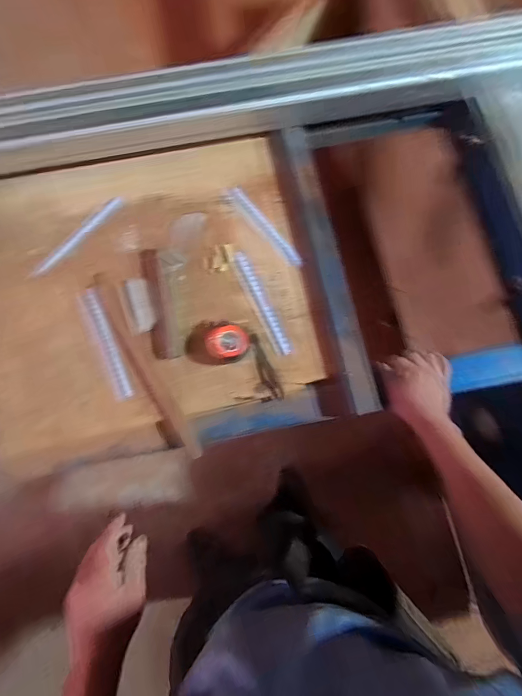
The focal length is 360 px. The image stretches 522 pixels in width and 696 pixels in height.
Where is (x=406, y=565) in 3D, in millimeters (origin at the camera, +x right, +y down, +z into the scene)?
(565, 844, 1414)

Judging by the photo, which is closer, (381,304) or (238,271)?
(238,271)

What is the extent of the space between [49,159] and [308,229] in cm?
57.9

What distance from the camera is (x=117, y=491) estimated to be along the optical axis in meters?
1.319

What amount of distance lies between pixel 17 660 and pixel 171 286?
62.56 inches

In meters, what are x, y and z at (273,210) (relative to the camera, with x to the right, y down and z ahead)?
(0.023, -0.244, 0.645)

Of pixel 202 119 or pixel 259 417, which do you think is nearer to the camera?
pixel 259 417

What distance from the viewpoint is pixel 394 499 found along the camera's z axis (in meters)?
1.472

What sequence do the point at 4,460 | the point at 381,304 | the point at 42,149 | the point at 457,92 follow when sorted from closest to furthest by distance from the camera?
the point at 4,460, the point at 457,92, the point at 42,149, the point at 381,304

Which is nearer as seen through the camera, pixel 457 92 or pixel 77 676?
pixel 77 676

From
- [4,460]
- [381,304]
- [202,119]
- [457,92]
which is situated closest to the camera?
[4,460]

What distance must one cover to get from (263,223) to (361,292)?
0.978m

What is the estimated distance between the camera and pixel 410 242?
121.5 centimetres

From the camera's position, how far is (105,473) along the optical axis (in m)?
1.311

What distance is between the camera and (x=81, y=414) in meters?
0.569

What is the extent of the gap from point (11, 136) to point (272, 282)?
588mm

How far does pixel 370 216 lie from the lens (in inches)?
55.67

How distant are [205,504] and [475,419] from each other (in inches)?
38.51

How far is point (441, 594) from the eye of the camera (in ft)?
4.349

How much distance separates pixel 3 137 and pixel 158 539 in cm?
125.8

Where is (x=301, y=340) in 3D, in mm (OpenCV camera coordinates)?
(67, -12, 601)

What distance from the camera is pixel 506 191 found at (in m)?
0.626

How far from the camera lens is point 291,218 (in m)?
0.622
